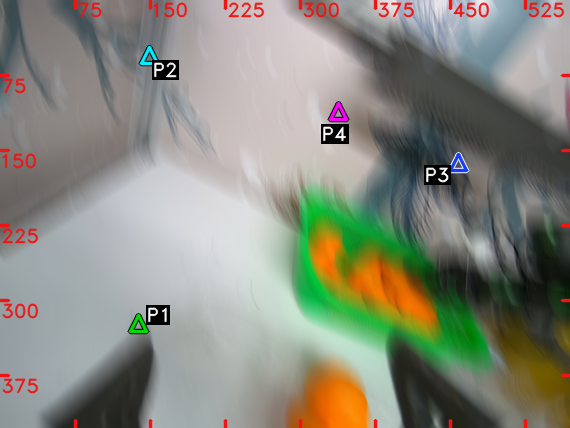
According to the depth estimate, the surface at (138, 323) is 29.3 centimetres from the camera.
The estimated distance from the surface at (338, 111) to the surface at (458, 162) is 29.9 centimetres.
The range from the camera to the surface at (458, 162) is 57.7 centimetres.
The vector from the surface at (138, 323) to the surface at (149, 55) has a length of 47.7 centimetres.
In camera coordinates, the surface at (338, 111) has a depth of 53.8 centimetres.
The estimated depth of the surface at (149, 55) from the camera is 46.9 centimetres.
